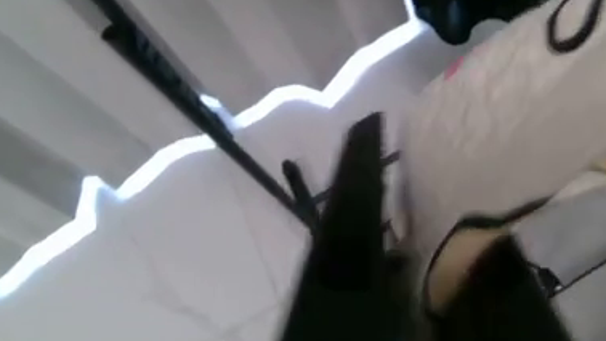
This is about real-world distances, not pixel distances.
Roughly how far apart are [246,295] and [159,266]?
229 millimetres

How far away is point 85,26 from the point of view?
976 millimetres

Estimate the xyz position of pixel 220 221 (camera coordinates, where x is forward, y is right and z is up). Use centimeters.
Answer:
(126.1, -19.0, -12.0)

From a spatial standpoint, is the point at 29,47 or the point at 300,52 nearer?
the point at 29,47

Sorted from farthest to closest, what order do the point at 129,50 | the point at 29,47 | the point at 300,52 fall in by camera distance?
the point at 300,52 > the point at 29,47 > the point at 129,50

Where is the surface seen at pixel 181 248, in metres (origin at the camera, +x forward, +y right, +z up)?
(1.260, -0.278, -0.182)

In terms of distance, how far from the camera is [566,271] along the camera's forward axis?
3.236ft

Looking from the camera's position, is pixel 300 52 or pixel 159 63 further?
pixel 300 52

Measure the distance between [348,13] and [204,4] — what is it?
0.349 m

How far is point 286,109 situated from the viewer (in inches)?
51.72

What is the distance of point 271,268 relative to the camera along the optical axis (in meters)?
1.182

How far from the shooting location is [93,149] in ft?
4.000

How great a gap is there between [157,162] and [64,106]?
29.7 centimetres

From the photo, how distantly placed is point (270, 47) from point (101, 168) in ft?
1.617

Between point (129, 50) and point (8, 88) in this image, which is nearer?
point (129, 50)

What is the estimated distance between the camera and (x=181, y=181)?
1.324 m

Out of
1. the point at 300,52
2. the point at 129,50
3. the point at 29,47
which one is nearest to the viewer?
the point at 129,50

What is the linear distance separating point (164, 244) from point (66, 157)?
29.2 centimetres

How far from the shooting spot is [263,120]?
4.343 feet

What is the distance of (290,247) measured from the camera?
119.0 centimetres

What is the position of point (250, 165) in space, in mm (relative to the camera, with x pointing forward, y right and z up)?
(864, -82, 9)

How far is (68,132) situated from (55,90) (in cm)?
12.3

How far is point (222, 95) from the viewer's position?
124.9cm
